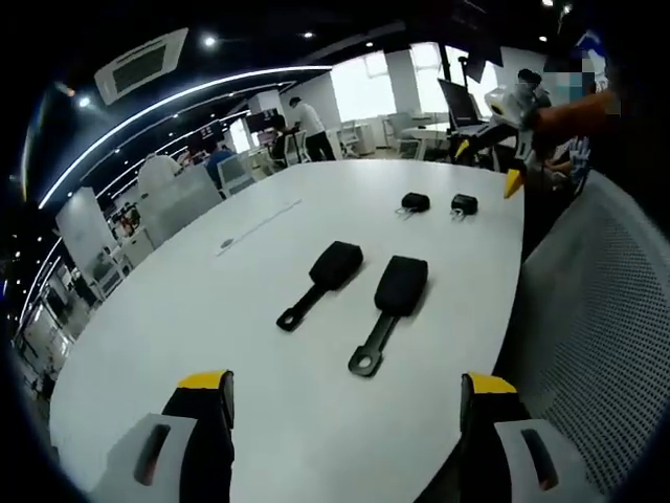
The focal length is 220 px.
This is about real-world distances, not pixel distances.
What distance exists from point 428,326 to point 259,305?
21.7cm

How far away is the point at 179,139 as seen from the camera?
3.770 meters

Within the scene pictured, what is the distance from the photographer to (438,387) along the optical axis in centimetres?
16.1

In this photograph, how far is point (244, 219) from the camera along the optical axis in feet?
1.786

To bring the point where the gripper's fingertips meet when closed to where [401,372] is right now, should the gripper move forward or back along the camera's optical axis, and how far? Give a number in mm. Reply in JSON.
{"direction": "forward", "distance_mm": 65}

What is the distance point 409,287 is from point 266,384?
0.599ft

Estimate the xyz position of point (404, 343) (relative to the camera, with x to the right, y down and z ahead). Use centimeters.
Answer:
(5.9, 7.5, 20.3)

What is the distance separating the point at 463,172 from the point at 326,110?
4.855 metres

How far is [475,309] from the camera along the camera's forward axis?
0.207 m

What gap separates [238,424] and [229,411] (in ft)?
0.468

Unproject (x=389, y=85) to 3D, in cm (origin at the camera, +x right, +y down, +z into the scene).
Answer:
(84.1, -335.1, 305.3)

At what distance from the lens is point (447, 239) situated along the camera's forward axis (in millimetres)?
301

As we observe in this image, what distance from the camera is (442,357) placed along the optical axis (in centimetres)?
18.0

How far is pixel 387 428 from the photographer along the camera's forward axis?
14.5cm

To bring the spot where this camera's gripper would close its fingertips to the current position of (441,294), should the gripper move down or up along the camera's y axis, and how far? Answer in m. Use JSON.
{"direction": "up", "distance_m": 0.026}

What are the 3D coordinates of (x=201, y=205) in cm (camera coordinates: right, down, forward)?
(-71.3, -30.1, 91.4)

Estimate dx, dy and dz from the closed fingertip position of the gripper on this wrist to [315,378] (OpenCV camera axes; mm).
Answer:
(-31, 50, 78)

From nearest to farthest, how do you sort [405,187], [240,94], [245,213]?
[405,187] → [245,213] → [240,94]

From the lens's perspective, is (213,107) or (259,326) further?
(213,107)

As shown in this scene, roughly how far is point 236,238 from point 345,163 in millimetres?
455

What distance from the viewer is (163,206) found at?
30.59 inches

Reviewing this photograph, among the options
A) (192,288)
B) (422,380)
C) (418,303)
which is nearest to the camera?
(422,380)

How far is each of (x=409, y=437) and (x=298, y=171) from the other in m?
0.848

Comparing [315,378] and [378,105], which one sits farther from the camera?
[378,105]

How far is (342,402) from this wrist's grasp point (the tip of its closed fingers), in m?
0.083

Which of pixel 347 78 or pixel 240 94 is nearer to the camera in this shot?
pixel 347 78

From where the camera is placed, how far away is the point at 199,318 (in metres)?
0.294
